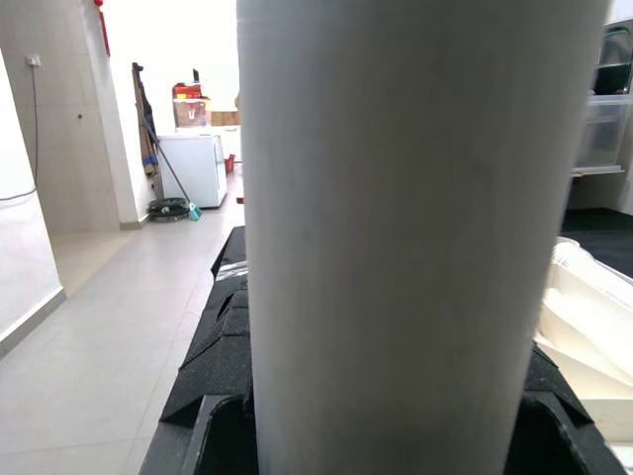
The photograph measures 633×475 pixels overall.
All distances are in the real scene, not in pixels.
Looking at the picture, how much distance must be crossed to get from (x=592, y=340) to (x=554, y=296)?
10.9cm

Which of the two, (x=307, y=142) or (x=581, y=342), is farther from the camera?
(x=581, y=342)

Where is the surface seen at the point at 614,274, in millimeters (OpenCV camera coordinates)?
(332, 49, 445)

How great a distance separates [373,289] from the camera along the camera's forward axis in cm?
5.1

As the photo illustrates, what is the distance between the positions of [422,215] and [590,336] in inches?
16.47

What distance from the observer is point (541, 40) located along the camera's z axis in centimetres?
4.2

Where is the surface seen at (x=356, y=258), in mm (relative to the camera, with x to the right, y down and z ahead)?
(5, 3, 50)

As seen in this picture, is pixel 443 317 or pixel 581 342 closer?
pixel 443 317

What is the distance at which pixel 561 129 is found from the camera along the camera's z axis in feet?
0.155

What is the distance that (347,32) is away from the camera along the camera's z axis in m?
0.042

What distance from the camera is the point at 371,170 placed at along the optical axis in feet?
0.151

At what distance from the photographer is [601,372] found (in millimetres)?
302

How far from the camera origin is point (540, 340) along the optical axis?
353 millimetres

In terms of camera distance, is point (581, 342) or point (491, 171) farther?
point (581, 342)

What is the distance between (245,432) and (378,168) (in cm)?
4.6

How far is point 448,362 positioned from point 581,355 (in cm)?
36.4

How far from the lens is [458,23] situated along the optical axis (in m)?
0.041

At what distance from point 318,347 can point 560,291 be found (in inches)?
20.18

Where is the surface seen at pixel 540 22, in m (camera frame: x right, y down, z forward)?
(0.023, -0.022, 0.042)

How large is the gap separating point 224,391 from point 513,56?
2.31 inches

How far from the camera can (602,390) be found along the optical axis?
0.296 metres
